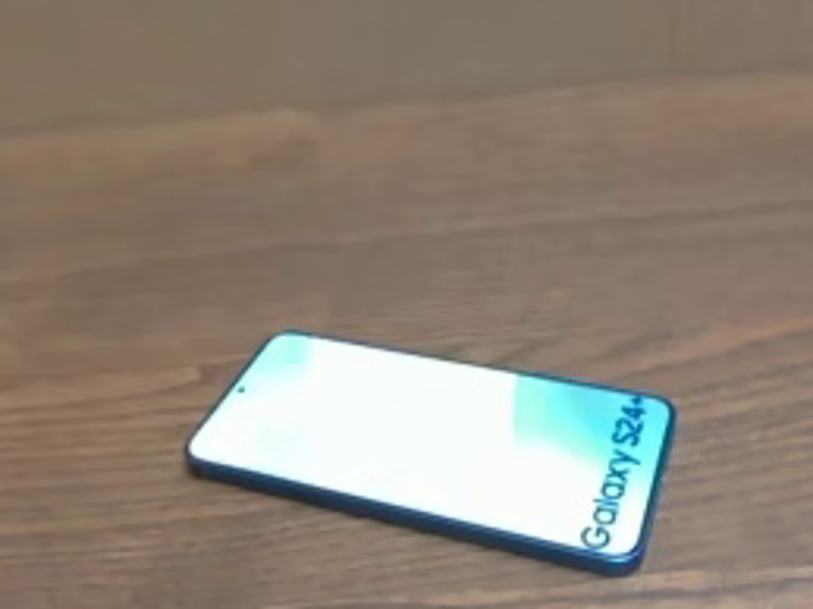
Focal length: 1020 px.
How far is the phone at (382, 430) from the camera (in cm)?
36.1
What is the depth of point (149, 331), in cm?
43.3
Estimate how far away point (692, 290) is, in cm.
42.6
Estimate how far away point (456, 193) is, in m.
0.517
